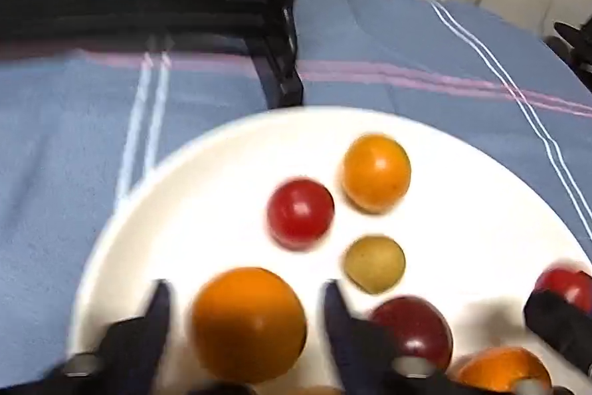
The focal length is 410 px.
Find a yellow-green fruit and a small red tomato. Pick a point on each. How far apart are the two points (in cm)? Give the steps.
Yellow-green fruit: at (373, 263), depth ≈ 16.6 cm
Small red tomato: at (300, 213), depth ≈ 17.3 cm
Gap in the image plane ≈ 3.8 cm
Depth gap = 17.3 - 16.6 = 0.7 cm
Straight-line distance = sqrt(gap in the image plane^2 + depth gap^2) = sqrt(3.8^2 + 0.7^2) = 3.9 cm
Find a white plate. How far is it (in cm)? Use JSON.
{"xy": [478, 188], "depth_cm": 20.8}
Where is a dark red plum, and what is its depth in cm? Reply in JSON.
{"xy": [415, 334], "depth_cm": 12.7}
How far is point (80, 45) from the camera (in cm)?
28.1
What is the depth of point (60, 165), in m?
0.205
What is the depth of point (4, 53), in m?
0.268
